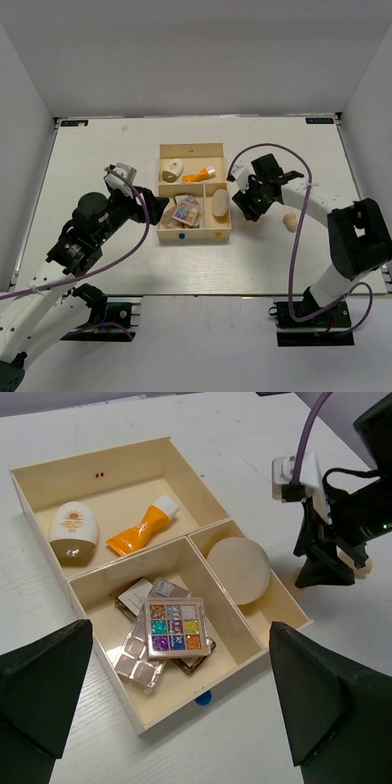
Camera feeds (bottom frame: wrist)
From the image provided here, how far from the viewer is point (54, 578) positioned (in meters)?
0.400

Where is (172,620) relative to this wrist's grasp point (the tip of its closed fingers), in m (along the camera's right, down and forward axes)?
(-0.019, 0.020, 0.224)

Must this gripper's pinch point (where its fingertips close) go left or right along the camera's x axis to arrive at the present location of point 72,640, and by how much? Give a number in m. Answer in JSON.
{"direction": "left", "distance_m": 0.041}

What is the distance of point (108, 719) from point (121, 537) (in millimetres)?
227

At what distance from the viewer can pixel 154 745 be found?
338 mm

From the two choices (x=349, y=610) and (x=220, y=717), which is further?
(x=349, y=610)

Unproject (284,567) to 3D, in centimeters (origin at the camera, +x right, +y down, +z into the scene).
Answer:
(13.8, -3.2, 50.1)

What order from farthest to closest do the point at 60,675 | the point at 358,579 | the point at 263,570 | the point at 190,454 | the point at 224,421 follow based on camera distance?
the point at 224,421
the point at 190,454
the point at 358,579
the point at 263,570
the point at 60,675

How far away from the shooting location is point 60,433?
0.522 m

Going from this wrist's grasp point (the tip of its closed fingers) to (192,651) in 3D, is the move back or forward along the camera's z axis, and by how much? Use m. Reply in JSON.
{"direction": "forward", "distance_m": 0.211}

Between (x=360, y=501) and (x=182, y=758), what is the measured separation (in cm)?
32.9

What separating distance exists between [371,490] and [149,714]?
33.2cm

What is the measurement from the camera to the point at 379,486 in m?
0.322

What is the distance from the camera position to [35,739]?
0.315 feet

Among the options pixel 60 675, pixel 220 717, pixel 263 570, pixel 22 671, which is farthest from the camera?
pixel 263 570

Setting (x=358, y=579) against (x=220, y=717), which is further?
(x=358, y=579)

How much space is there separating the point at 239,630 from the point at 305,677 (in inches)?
10.55

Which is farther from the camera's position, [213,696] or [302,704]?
[213,696]

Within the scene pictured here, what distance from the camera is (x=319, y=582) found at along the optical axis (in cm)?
42.1

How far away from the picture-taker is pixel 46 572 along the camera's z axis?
1.313 ft

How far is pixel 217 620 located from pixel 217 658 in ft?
0.152

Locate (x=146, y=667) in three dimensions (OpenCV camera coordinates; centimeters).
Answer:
(-5.4, 8.6, 34.6)

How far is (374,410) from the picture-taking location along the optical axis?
0.944ft

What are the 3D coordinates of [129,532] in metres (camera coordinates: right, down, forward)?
(-0.090, -0.075, 0.431)

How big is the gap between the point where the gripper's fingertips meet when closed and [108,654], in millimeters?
243

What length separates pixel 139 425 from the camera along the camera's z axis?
57.8cm

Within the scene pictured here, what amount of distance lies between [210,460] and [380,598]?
373 millimetres
